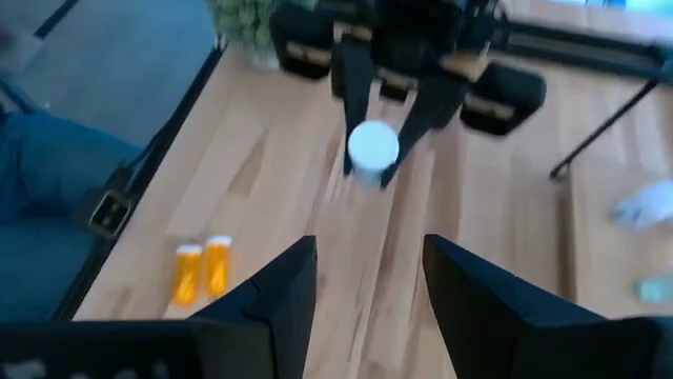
If a tool sweeps the round white cap seen at (372, 141) rightward in the camera image, does the round white cap seen at (372, 141) get closer to the orange bottle seen at (190, 252)?
[A] yes
[B] no
B
Sweeping your gaze down the frame from its upper edge, which would you notice first, the orange bottle seen at (190, 252) or the round white cap seen at (372, 141)?
[A] the orange bottle
[B] the round white cap
B
Turn the image upside down: which of the orange bottle seen at (190, 252) or the round white cap seen at (372, 141) would now appear lower?
[A] the orange bottle
[B] the round white cap
B
Suppose the frame were flipped horizontally; would the round white cap seen at (372, 141) then be rightward of the orange bottle seen at (190, 252)?
[A] yes
[B] no
B
Assuming identical actual sizes, which would cover fewer pixels: the orange bottle seen at (190, 252) or the round white cap seen at (372, 141)?
[A] the orange bottle
[B] the round white cap
A
